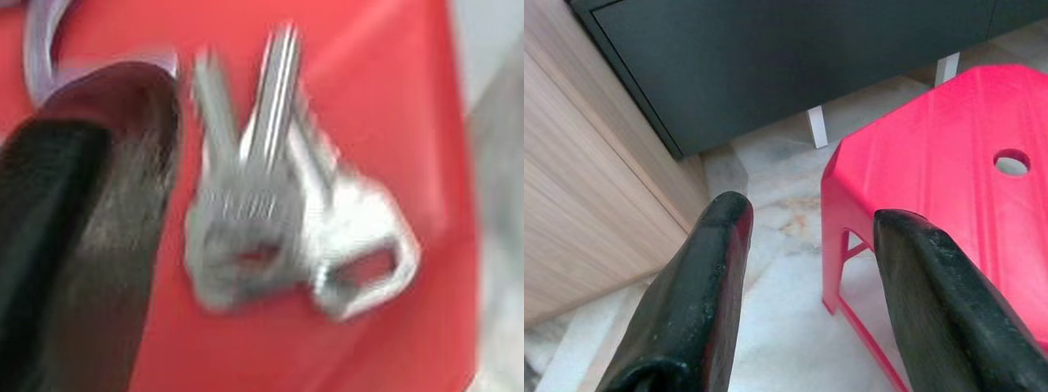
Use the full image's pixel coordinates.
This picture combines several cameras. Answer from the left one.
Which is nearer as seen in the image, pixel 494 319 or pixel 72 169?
pixel 72 169

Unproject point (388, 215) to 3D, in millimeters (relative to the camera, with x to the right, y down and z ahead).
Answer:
(21, 3, 125)

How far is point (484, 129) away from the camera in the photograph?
60.6cm

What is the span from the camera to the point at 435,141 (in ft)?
0.423

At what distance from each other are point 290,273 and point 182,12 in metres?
0.053

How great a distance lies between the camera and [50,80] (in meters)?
0.136

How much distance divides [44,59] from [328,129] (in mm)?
51

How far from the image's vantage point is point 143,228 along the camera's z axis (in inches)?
3.28

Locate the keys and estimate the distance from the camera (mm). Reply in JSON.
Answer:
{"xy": [269, 192], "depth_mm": 126}

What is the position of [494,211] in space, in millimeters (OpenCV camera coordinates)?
(183, 12, 586)

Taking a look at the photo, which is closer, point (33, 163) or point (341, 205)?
point (33, 163)

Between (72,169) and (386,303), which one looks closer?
(72,169)

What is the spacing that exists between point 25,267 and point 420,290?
7.8 cm

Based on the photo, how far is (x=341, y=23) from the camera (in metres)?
0.138

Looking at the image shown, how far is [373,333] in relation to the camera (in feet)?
0.411

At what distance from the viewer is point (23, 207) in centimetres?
6.5

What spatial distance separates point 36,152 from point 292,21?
0.078 metres

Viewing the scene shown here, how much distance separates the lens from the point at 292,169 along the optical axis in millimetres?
127
